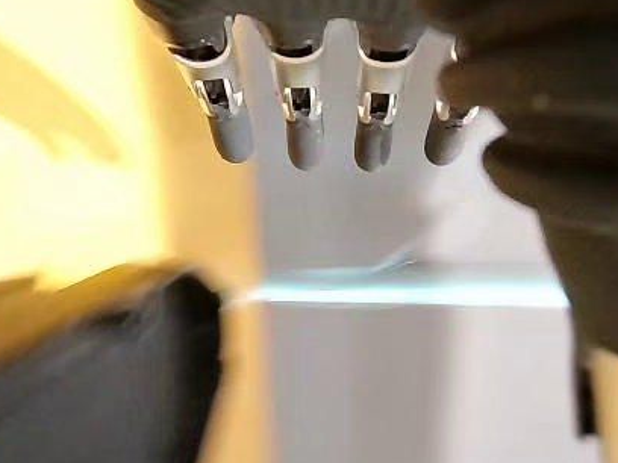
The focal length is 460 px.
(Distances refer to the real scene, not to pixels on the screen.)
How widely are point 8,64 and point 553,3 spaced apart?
0.168m

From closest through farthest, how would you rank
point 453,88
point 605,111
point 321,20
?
point 605,111, point 453,88, point 321,20

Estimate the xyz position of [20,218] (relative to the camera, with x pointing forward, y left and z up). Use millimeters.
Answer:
(169, 101, 4)

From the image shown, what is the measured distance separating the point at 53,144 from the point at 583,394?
0.191 m

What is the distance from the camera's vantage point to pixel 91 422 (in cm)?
19.3

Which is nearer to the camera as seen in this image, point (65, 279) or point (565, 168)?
point (565, 168)

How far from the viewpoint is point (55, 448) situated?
175 mm

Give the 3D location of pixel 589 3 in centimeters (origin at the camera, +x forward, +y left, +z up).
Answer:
(4.5, -2.8, 2.3)

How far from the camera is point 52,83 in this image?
0.180 meters

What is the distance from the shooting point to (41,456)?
0.553ft

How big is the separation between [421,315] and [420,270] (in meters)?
0.077

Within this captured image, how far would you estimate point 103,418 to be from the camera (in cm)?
20.1

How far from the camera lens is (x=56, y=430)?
0.175 m

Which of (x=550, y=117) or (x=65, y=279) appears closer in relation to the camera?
(x=550, y=117)

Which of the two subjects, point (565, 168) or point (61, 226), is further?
point (61, 226)

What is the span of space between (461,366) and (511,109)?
75.1 cm

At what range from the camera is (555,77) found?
51 millimetres

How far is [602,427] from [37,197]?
0.187 m

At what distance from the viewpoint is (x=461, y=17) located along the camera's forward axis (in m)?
0.061

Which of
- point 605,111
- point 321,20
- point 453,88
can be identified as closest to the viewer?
point 605,111

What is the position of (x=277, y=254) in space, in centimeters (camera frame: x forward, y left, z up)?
(72.1, 4.5, -3.7)

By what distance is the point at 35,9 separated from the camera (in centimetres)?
16.8

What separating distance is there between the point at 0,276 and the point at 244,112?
0.328ft
